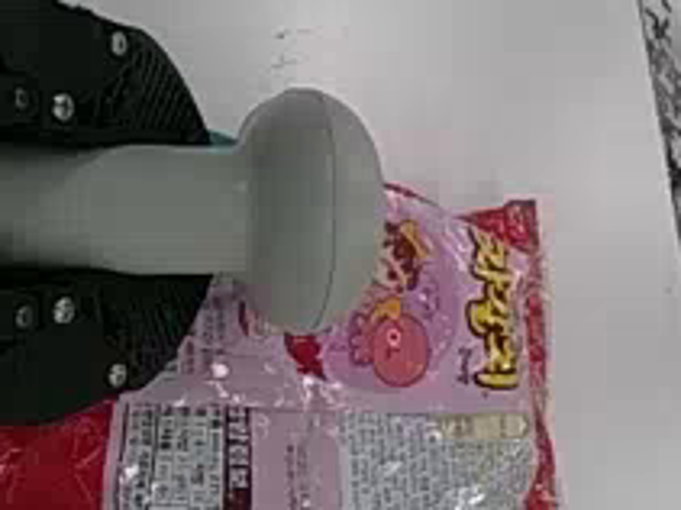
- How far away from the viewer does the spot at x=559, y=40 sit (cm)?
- 48.5 cm, roughly.
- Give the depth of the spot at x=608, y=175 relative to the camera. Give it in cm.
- Close to 49.2 cm.
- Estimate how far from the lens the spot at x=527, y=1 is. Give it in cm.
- The camera is 46.7 cm from the spot at x=527, y=1.
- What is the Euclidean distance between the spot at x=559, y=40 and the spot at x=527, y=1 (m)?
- My estimate is 0.040 m.
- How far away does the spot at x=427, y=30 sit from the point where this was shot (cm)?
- Depth: 39.1 cm.
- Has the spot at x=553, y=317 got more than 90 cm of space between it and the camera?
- no
